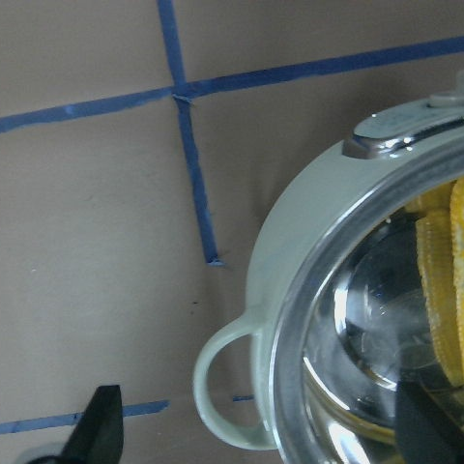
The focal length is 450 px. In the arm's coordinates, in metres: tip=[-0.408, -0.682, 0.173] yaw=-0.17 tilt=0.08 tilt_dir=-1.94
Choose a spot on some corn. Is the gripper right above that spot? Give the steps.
Corn: pixel (433, 229)
Going straight down, the gripper lands at: (248, 331)
Error right in the image ≈ 0.118 m
Error up in the image ≈ 0.033 m
Image right, in the arm's axes = (cos(yaw), sin(yaw)) = (cos(-0.17), sin(-0.17)) = (0.986, -0.169)
Image up, in the arm's axes = (-sin(yaw), cos(yaw)) = (0.169, 0.986)
Move = error right × image right + error up × image up = 0.118 × (0.986, -0.169) + 0.033 × (0.169, 0.986) = (0.122, 0.013) m
Goal = tip + move = (-0.408, -0.682) + (0.122, 0.013) = (-0.286, -0.669) m
Distance to move = √(0.122² + 0.013²) = 0.123 m
Lined up (within 0.02 m)? 0.123 ≥ 0.02, so no
